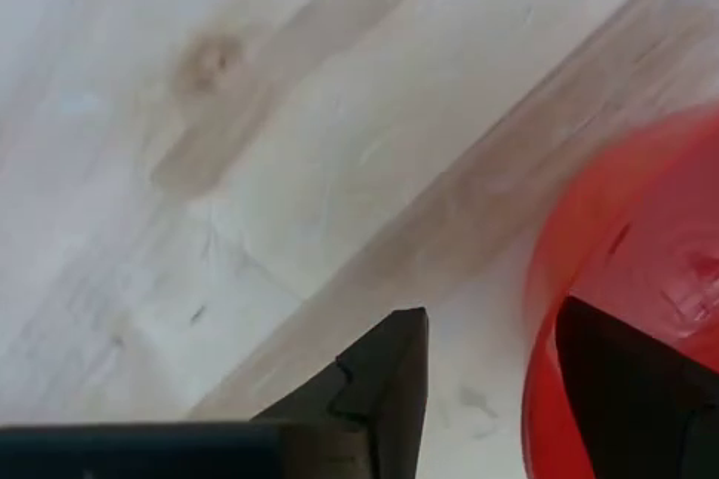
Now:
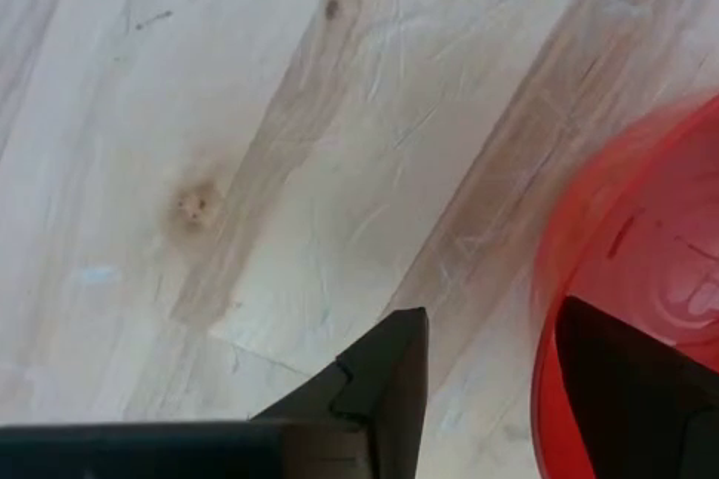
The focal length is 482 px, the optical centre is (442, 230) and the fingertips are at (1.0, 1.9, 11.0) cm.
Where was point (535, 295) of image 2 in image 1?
[536, 269]
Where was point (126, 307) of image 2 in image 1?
[105, 150]
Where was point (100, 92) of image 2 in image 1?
out of view
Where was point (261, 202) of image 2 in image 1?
[286, 80]
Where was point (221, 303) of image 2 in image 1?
[210, 178]
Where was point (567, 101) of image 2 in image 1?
[622, 72]
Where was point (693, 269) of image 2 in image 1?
[688, 276]
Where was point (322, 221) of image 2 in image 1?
[343, 121]
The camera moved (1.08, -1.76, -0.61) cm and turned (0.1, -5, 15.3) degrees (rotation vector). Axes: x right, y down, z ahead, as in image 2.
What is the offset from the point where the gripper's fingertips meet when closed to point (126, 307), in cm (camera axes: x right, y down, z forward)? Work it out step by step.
In image 1: (105, 150)
Lens distortion: small
Without the rotation = (105, 150) rotated by (-0.1, 5, -15.3) degrees = (156, 237)
Disparity in y = 237 − 307 = -70 px
Pixels from centre = 237 − 230 = 7 px
Depth = (focal length × move down − pixels from centre × move ahead) / disparity = (482 × (-1.76) − 7 × (-0.61)) / (-70) = (-848.32 − (-4.27)) / (-70) = -844.05 / (-70) = 12.1 cm
Right of the camera = (x − centre x) × depth / focal length = (126 − 442) × 12.1 / 482 = -7.9 cm
Down from the camera = (y − centre y) × depth / focal length = (307 − 230) × 12.1 / 482 = 1.9 cm
From the fingertips = (right, down, depth) − fingertips = (-7.9, 1.9, 12.1) − (1.0, 1.9, 11.0) = (-8.9, 0.0, 1.1) cm
Between the fingers? no
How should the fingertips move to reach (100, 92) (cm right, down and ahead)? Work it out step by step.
In image 1: out of view, so can't triangulate
Depth ≈ 10.6 cm
Right of the camera = (x − centre x) × depth / focal length = (100 − 442) × 10.6 / 482 = -7.5 cm
Down from the camera = (y − centre y) × depth / focal length = (92 − 230) × 10.6 / 482 = -3.0 cm
From the fingertips = (right, down, depth) − fingertips = (-7.5, -3.0, 10.6) − (1.0, 1.9, 11.0) = (-8.5, -4.9, -0.4) cm
Between the fingers? no
